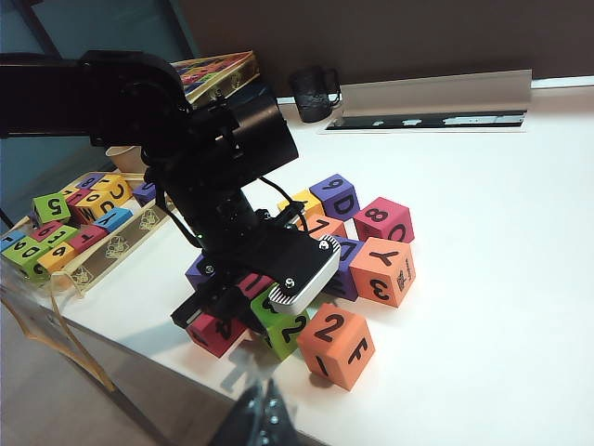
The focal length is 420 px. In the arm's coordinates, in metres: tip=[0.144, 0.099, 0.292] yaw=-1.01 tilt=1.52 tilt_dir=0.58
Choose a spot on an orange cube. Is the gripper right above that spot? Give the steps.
Orange cube: pixel (382, 268)
Going straight down, the gripper lands: below the image
Offset right in the image: about 0.023 m
Offset up in the image: about 0.282 m
Image right, in the arm's axes = (cos(yaw), sin(yaw)) = (cos(-1.01), sin(-1.01)) = (0.532, -0.847)
Image up, in the arm's axes = (-sin(yaw), cos(yaw)) = (0.847, 0.532)
Move = offset right * image right + offset up * image up = 0.023 * (0.532, -0.847) + 0.282 * (0.847, 0.532) = (0.251, 0.131) m
Target = tip + move = (0.144, 0.099) + (0.251, 0.131) = (0.395, 0.230) m
Length of the move = sqrt(0.251^2 + 0.131^2) = 0.283 m
Lined up (within 0.02 m)? 0.283 >= 0.02, so no
